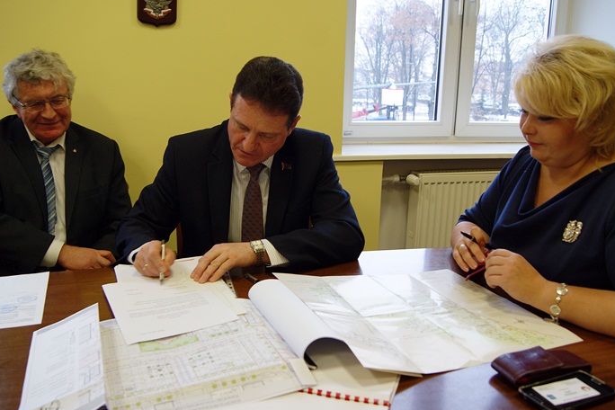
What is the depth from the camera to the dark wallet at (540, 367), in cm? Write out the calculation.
Edge pixels: (500, 375), (582, 358)
Actual size across the view ~ 13.5 cm
Size in the image = sqrt((582 - 500)**2 + (375 - 358)**2) = 84 px
Focal length ~ 540 px
Depth = focal length * actual size / size in the image = 540 * 13.5 / 84 = 86.8 cm
